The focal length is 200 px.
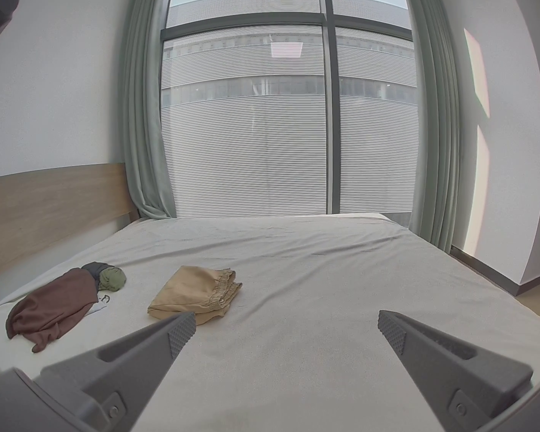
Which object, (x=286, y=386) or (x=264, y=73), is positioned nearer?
(x=286, y=386)

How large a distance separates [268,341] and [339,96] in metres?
1.545

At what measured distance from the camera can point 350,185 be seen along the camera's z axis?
4.731ft

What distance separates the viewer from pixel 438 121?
3.757 ft

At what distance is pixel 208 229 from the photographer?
124.1cm

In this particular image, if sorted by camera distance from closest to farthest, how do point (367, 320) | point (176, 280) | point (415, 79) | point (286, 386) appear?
point (286, 386) < point (367, 320) < point (176, 280) < point (415, 79)

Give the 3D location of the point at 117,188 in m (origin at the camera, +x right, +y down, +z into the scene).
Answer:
(-1.151, -0.204, 1.288)

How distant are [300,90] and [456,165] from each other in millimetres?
1420

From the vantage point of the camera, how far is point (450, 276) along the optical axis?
0.536 m

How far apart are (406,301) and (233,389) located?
20.00 inches

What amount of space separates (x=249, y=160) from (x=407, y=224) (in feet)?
4.684

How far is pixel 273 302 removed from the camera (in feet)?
1.799

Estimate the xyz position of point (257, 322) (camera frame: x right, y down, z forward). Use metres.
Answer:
(-0.035, 0.274, 0.476)

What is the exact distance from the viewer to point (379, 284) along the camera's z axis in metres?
0.579

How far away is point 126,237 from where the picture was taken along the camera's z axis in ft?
3.612

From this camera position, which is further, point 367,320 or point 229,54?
point 229,54

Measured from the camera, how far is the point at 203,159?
1547 mm

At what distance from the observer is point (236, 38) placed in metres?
1.281

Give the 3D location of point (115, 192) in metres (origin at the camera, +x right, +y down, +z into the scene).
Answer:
(-1.153, -0.170, 1.267)

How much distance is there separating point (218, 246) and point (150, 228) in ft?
2.188

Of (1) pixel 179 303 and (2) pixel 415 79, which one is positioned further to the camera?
(2) pixel 415 79

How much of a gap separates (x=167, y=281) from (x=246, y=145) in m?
1.196

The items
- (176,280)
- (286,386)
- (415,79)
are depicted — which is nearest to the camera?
(286,386)
